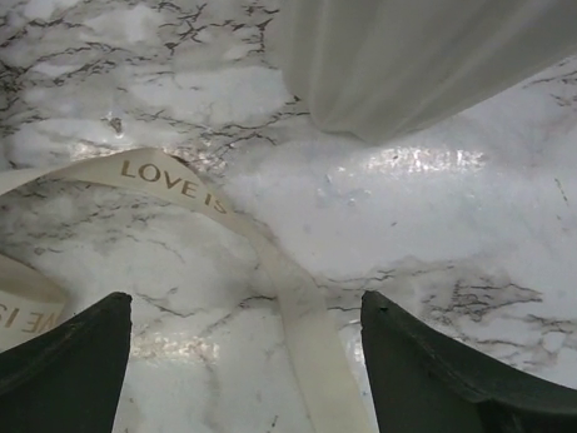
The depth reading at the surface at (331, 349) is 22.6 centimeters.
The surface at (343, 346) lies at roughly 22.6 centimeters from the camera.
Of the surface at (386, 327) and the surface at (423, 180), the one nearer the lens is the surface at (386, 327).
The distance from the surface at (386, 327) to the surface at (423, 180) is 12.0 centimeters.
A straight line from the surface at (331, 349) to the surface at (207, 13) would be 16.2 centimeters long.
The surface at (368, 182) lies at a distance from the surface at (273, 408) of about 11.4 centimeters.
